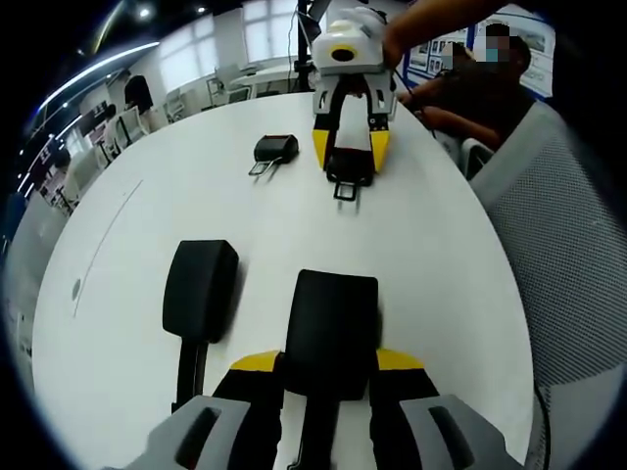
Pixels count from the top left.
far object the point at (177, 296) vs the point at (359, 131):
The point at (359, 131)
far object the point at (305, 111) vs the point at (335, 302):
The point at (305, 111)
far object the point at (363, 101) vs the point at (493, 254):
The point at (363, 101)
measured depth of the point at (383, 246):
16 cm
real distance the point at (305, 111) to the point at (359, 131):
16 cm
